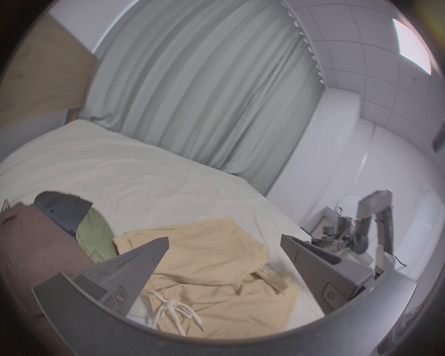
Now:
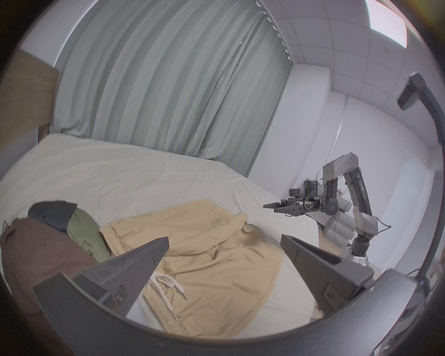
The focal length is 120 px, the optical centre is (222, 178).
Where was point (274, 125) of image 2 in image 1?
[300, 148]
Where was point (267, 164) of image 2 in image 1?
[288, 187]
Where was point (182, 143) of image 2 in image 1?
[207, 153]
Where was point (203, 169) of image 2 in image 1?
[226, 184]
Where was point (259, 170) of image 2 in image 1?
[279, 192]
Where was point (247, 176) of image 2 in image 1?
[266, 196]
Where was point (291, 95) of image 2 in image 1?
[321, 119]
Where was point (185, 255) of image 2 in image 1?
[206, 284]
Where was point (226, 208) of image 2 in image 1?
[247, 231]
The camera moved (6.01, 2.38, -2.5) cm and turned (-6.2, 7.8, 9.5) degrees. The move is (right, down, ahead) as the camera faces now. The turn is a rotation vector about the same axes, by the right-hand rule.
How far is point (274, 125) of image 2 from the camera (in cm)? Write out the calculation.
Match in image 1: (300, 148)
Lens distortion: too large to triangulate
Depth: about 206.2 cm
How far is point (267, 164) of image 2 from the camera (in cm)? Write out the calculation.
Match in image 1: (288, 187)
Lens distortion: too large to triangulate
Depth: about 218.8 cm
